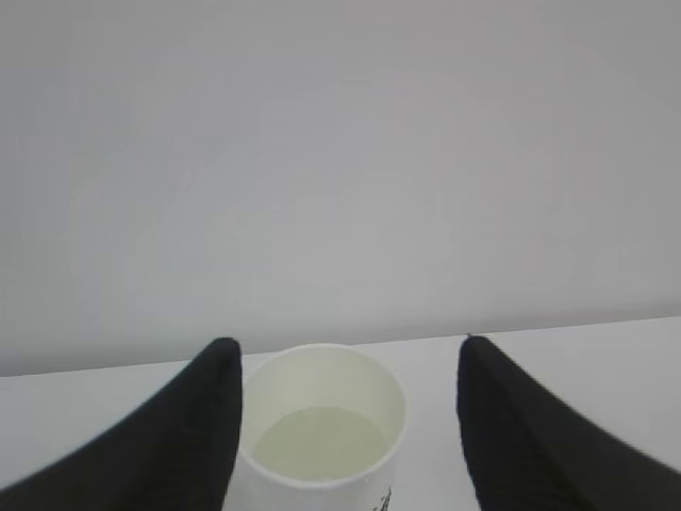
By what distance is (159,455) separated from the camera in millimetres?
73

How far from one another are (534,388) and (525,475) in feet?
0.06

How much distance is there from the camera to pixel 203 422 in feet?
0.30

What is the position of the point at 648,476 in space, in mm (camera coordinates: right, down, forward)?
(39, 30, 67)

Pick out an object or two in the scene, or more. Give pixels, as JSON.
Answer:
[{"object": "cup", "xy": [320, 427]}]

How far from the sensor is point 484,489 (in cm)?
10.1

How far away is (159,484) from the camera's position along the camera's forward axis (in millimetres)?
71

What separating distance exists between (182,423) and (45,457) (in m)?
0.37

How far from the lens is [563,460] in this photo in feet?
0.23

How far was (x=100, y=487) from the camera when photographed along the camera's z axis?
65mm

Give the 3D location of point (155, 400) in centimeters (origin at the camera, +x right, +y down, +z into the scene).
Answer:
(-3.2, 2.7, 9.0)

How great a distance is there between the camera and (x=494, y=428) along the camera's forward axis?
0.10 meters

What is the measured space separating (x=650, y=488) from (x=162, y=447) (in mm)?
64

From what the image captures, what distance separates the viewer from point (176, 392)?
92 millimetres
